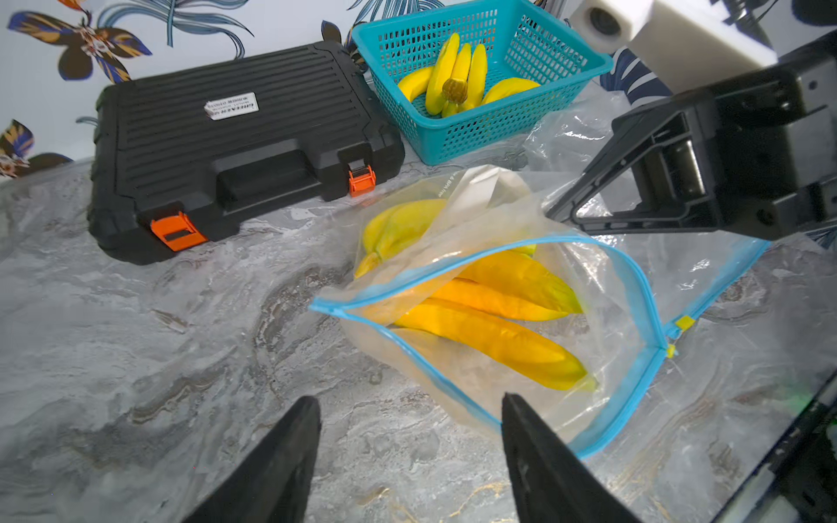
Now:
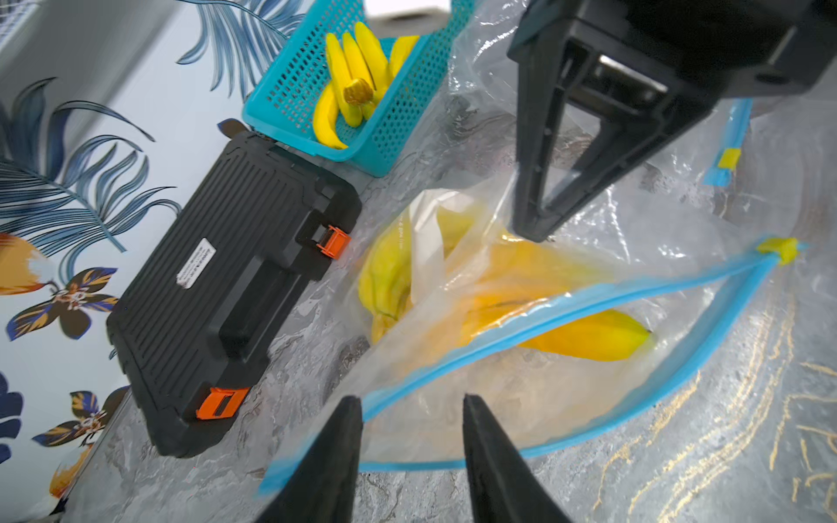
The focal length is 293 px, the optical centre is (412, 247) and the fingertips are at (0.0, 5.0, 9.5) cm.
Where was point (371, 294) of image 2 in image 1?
[377, 235]
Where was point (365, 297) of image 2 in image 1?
[369, 235]
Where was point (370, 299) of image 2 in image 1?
[373, 238]
